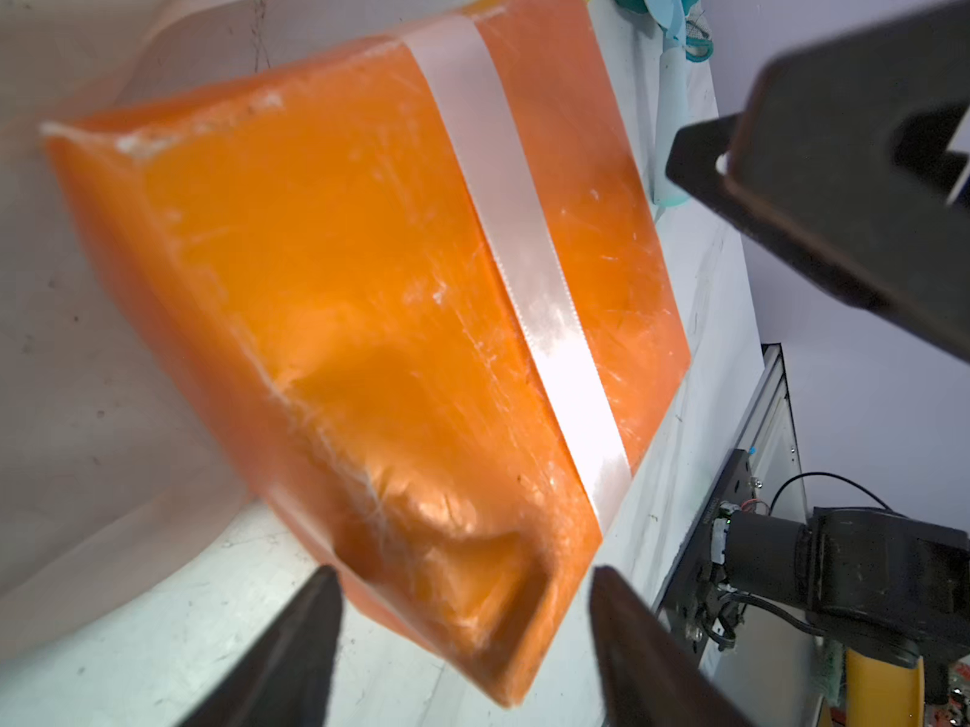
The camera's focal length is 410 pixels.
What is the distance between the camera and the white ribbon? [centimeters] Reply in plain English. About 8.5 cm from the camera.
How far must I translate sideways so my jaws align with the white ribbon? [centimeters] Reply in plain English. Roughly 0.5 cm left for the white ribbon.
Give me the side offset to the small bright orange gift box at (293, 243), measured from the fingertips. [centimeters] Reply in plain English. Approximately 2.8 cm left.
Up or down in my own frame, to aim at the white ribbon? Reply in plain English. Up in the wrist-cam view.
